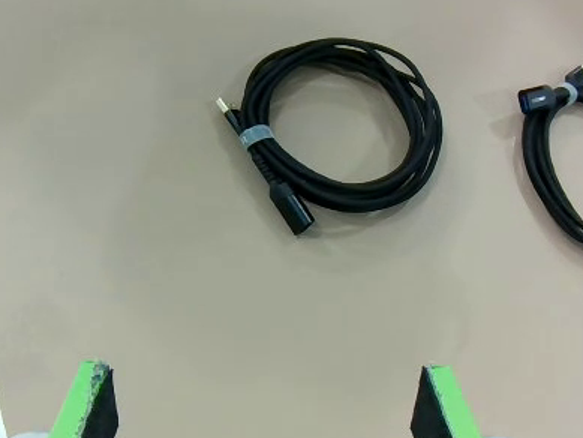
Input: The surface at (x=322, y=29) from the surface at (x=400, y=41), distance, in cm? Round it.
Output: About 6 centimetres
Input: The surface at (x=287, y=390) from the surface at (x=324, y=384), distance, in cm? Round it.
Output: About 2 centimetres
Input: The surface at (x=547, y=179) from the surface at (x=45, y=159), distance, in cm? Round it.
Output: About 35 centimetres
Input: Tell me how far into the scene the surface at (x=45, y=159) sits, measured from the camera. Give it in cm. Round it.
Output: About 34 centimetres
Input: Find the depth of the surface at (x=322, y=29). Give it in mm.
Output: About 403 millimetres
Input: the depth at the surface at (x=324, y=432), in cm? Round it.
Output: About 30 centimetres
